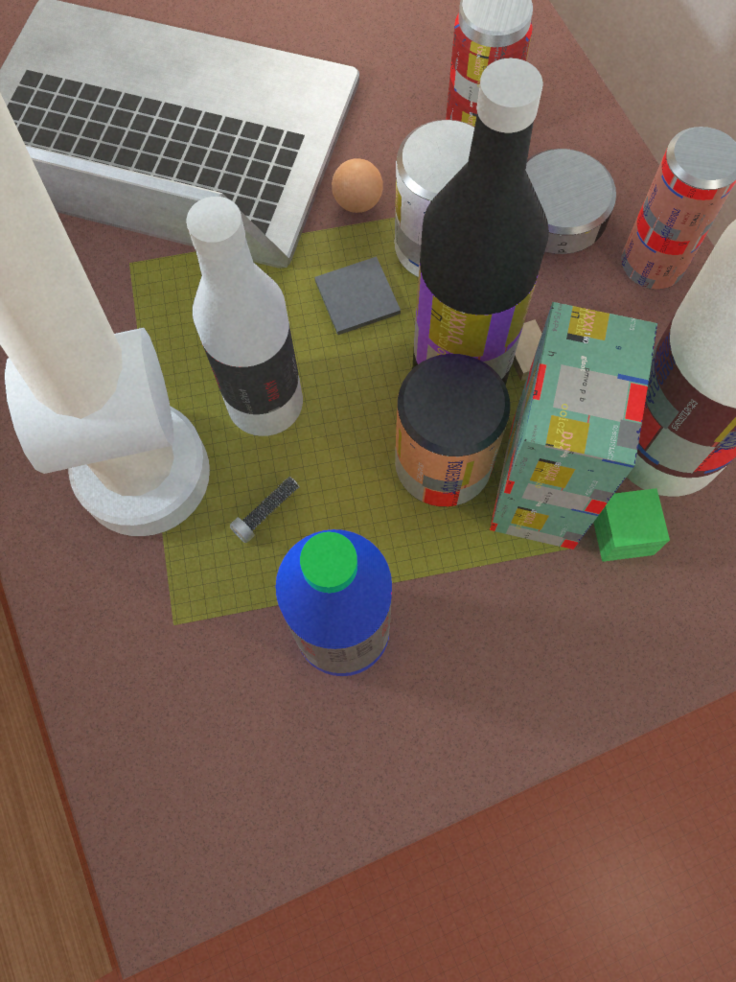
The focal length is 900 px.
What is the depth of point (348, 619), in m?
0.503
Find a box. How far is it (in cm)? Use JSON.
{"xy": [574, 425], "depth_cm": 51.2}
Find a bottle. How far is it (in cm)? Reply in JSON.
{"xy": [336, 600], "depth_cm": 49.1}
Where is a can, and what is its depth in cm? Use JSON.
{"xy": [572, 198], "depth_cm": 73.0}
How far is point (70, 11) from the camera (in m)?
0.834
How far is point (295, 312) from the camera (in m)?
0.737
